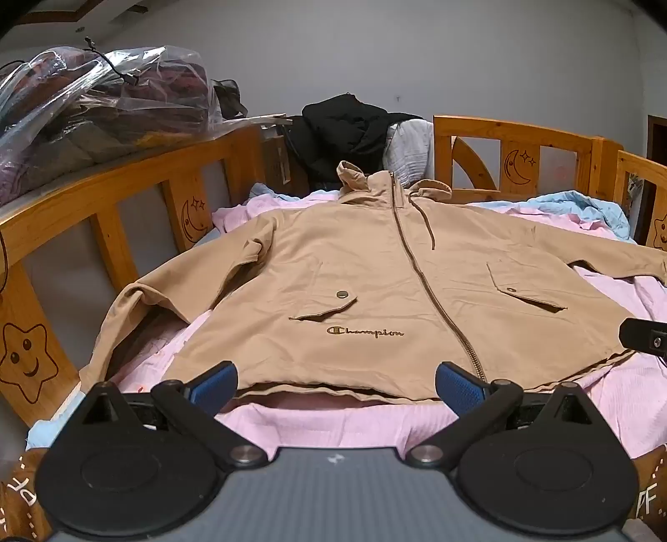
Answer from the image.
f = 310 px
Could you check which is nearer to the camera, the spot at pixel <162, 106> or the black garment at <337, 129>?
Closer: the spot at pixel <162, 106>

distance from camera to the tan hooded Champion jacket at <374, 284>?
Maybe 44.3 cm.

How far are the spot at pixel <407, 217> and the black garment at <337, 129> from each other?
55.1 cm or so.

The spot at pixel <458, 70> is how far from the camera?
Depth: 184.5 cm.

Is the spot at pixel <269, 50> further back in the scene than the spot at pixel <330, 152>?
yes

Find the depth of the spot at pixel <460, 110>.
Around 201.5 cm.

For my depth test, please say which of the spot at pixel <407, 217> and the spot at pixel <538, 383> is the farther object.
The spot at pixel <407, 217> is further away.

Let me check the distance from the tan hooded Champion jacket at <374, 284> to the spot at pixel <162, 106>.
Around 46.0 cm, point to point.

